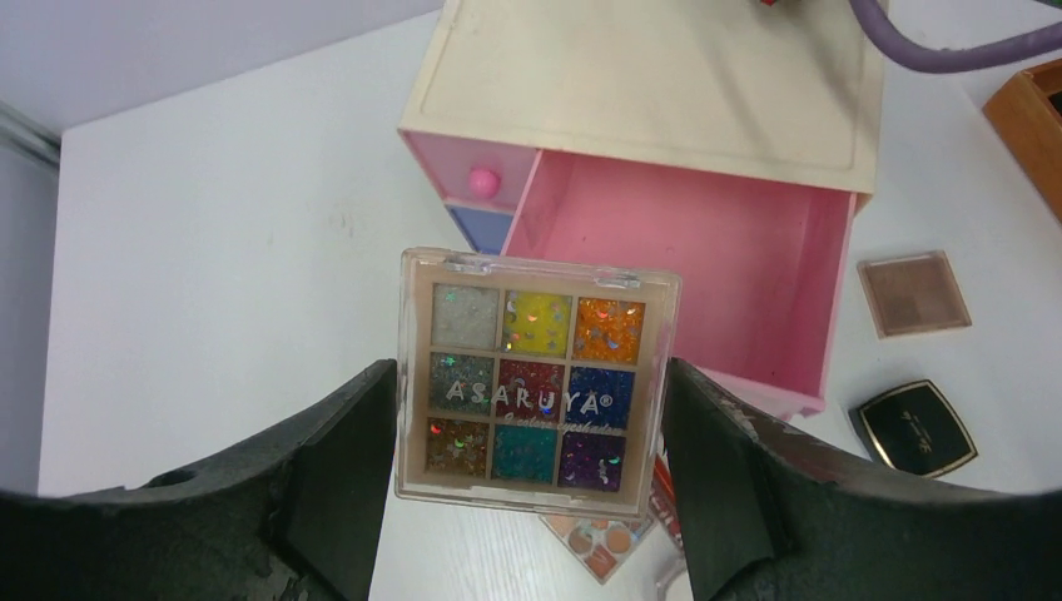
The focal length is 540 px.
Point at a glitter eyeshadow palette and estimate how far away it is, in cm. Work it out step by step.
Position in the image: (536, 337)
Edge pixels: (399, 372), (661, 398)
Size in pixels = sqrt((661 - 399)**2 + (398 - 372)**2) = 263 px
Real size ~ 6.7 cm
Distance = focal length * real size / size in pixels = 540 * 6.7 / 263 = 13.8 cm
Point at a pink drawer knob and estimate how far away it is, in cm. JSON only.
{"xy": [485, 182], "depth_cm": 30.2}
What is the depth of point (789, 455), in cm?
8.1
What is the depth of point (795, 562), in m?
0.07
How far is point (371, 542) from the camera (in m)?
0.12
